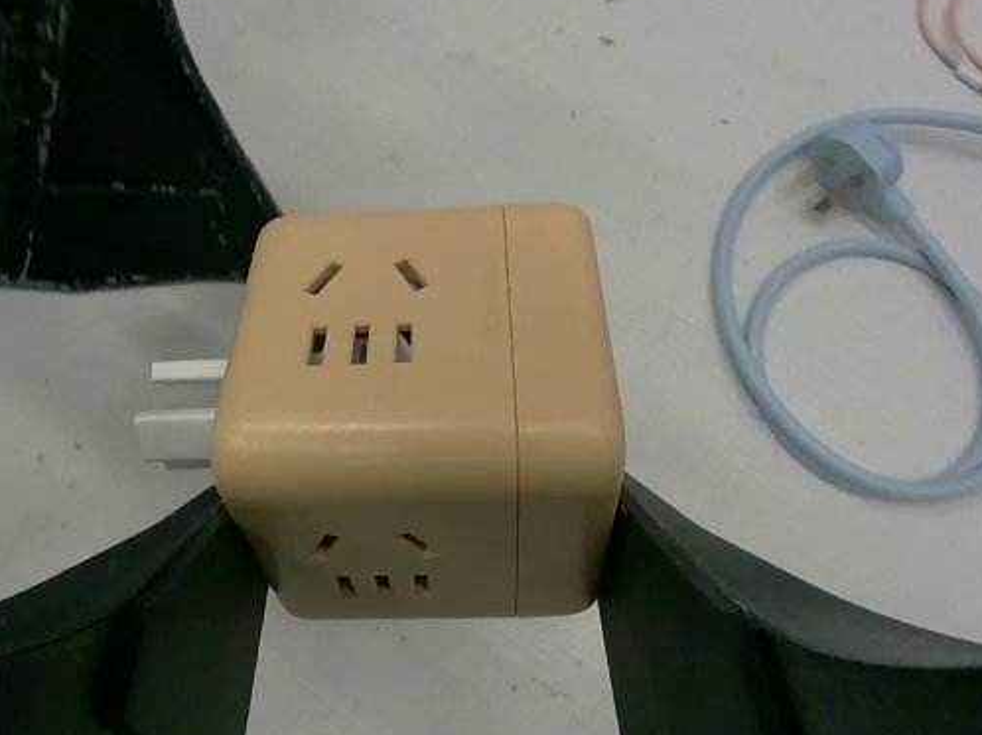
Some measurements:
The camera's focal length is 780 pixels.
Measured across, the beige cube socket comes to 5.4 cm.
The distance from the camera to the beige cube socket is 10.1 cm.
